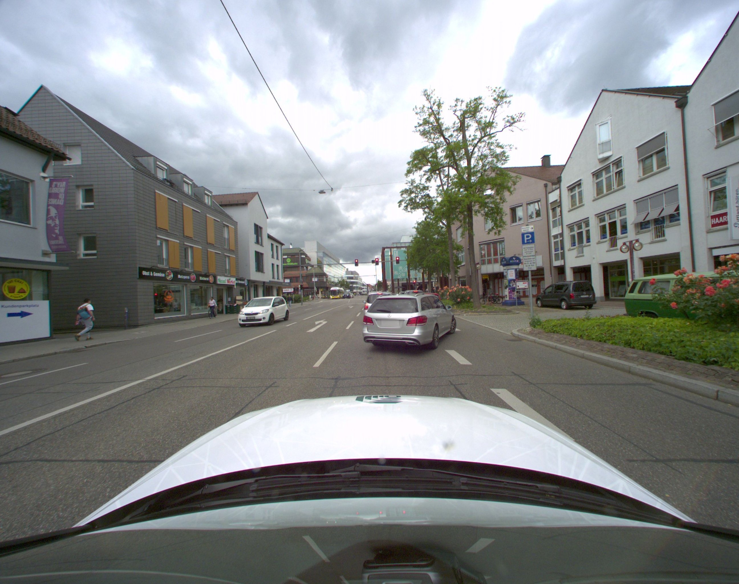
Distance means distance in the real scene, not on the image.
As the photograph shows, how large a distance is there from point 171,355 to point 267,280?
28780 millimetres

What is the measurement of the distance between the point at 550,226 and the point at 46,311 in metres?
37.7

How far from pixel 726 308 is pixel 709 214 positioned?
15569 millimetres

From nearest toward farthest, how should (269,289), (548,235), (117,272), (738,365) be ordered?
(738,365)
(117,272)
(548,235)
(269,289)

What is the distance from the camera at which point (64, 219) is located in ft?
37.7

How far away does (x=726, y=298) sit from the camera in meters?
4.80

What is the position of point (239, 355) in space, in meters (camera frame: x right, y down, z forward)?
(-3.40, 1.62, 6.96)

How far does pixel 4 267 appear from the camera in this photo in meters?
10.5

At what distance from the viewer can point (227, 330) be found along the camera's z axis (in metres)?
12.4

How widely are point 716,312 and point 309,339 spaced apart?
376 inches

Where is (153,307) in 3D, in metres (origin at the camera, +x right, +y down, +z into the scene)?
(-13.42, 1.03, 16.79)

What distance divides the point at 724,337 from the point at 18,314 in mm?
20749

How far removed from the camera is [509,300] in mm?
23354

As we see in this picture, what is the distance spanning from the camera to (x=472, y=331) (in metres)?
10.6

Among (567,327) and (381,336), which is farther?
(567,327)

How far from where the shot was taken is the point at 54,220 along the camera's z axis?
11.4 meters

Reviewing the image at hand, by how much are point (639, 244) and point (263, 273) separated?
111 feet

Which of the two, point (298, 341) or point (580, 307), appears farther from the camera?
point (580, 307)

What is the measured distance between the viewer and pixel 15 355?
27.7 feet

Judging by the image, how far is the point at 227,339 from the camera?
9590 mm

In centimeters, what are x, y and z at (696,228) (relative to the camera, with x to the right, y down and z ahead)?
(1763, -334, 1512)

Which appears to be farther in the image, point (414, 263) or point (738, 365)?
point (414, 263)

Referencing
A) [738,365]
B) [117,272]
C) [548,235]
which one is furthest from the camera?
[548,235]
